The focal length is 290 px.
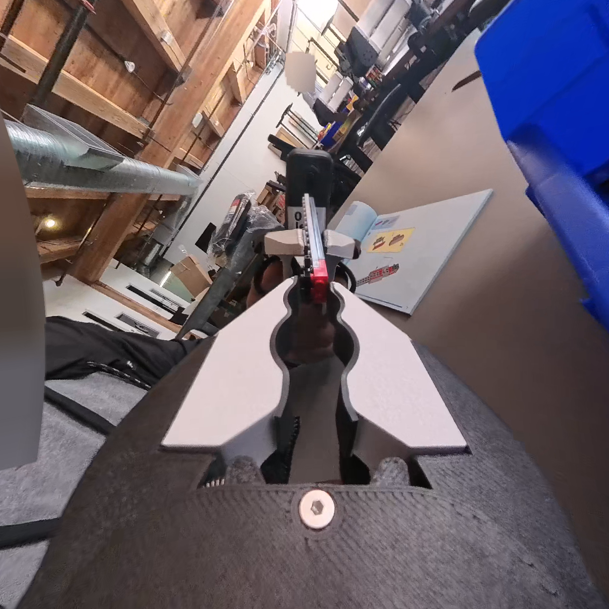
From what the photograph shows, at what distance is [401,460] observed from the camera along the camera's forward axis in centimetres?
6.0

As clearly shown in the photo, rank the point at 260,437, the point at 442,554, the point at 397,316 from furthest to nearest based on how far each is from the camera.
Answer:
1. the point at 397,316
2. the point at 260,437
3. the point at 442,554

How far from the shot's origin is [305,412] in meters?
0.30

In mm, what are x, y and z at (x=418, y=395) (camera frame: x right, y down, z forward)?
(30, 24, 75)

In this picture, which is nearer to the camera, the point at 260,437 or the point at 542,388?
the point at 260,437

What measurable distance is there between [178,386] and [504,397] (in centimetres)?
14.9

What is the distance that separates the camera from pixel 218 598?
1.62 inches

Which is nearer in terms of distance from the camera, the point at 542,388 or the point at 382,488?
the point at 382,488

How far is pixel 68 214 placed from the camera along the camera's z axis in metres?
4.79

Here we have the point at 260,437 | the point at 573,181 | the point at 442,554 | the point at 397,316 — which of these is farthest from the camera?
the point at 397,316

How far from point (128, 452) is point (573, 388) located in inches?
6.40

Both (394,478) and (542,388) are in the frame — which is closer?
(394,478)

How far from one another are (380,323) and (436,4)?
5.330 ft

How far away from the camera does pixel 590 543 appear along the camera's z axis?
92 millimetres

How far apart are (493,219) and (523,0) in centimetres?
12.2

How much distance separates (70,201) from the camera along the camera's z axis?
4.59 m

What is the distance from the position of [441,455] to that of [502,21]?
0.676 ft

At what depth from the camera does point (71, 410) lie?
292 millimetres

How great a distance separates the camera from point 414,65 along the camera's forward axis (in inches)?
47.56

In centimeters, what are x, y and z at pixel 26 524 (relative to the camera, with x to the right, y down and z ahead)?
(-19.3, 15.4, 21.3)

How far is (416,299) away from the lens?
242mm

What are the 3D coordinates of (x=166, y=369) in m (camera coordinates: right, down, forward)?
(-0.202, 0.097, 0.443)

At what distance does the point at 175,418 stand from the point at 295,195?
0.26 m
